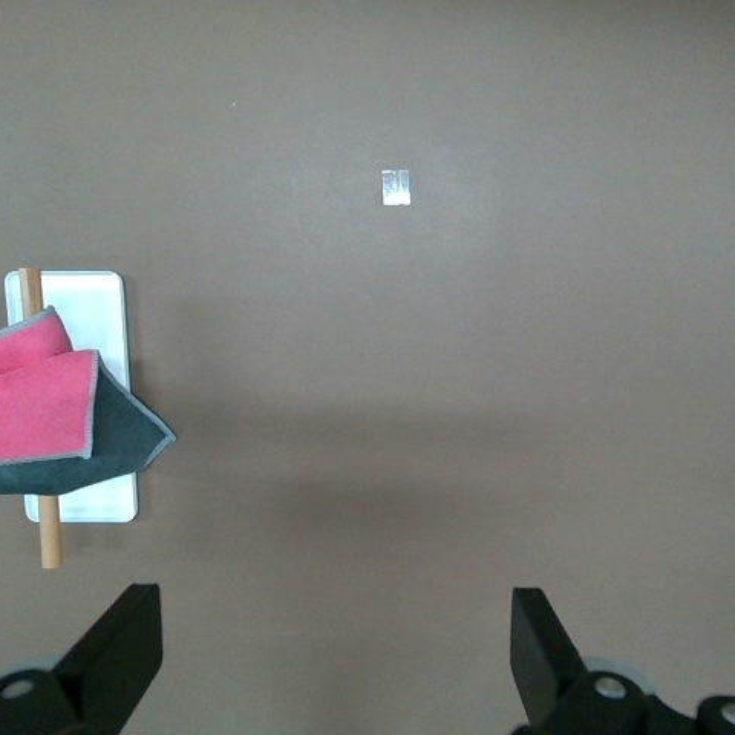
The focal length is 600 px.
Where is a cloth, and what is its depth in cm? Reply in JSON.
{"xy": [29, 417], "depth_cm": 44.5}
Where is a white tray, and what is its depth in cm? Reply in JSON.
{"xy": [88, 297], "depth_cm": 54.4}
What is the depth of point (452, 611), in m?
0.597
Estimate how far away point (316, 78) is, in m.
0.524
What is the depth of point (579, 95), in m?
0.527
